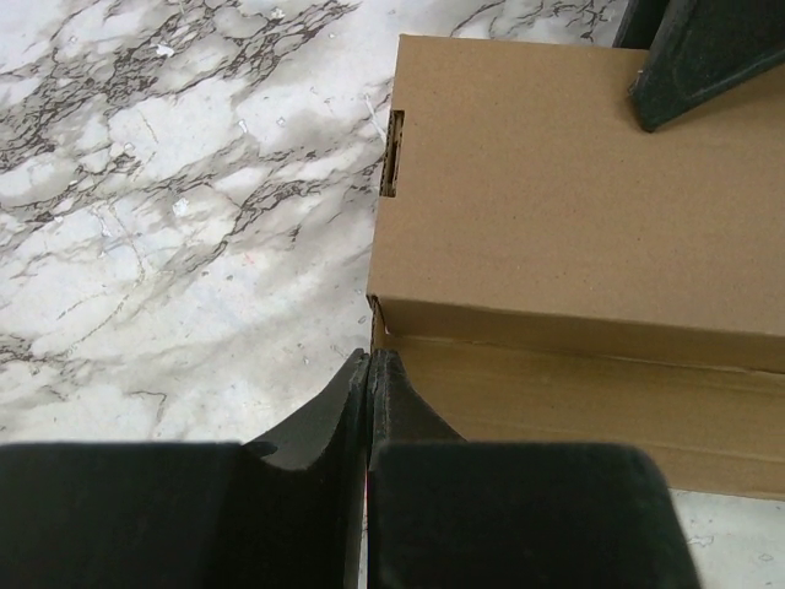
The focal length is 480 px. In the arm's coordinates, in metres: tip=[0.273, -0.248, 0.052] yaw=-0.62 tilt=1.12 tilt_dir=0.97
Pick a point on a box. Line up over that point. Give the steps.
Box: at (577, 281)
Spot straight below the gripper: (382, 373)
Error right in the image ≈ 0.061 m
Error up in the image ≈ 0.020 m
Image right, in the arm's axes = (cos(yaw), sin(yaw)) = (cos(-0.62), sin(-0.62)) = (0.814, -0.581)
Image up, in the arm's axes = (-sin(yaw), cos(yaw)) = (0.581, 0.814)
Move = error right × image right + error up × image up = 0.061 × (0.814, -0.581) + 0.020 × (0.581, 0.814) = (0.061, -0.019) m
New position = tip + move = (0.273, -0.248) + (0.061, -0.019) = (0.334, -0.267) m
Length of the move = √(0.061² + (-0.019)²) = 0.064 m
Already lined up (within 0.02 m)? 0.064 ≥ 0.02, so no
